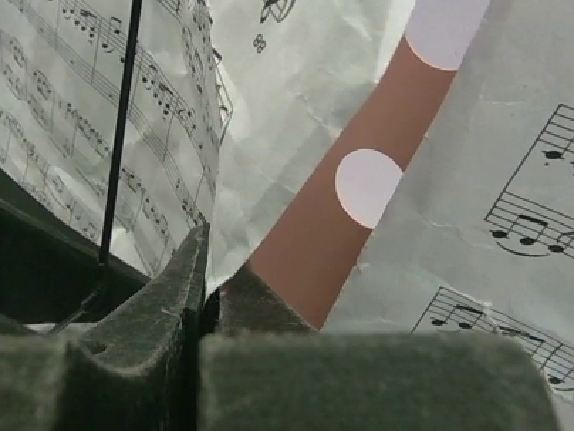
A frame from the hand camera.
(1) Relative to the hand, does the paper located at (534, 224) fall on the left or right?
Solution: Right
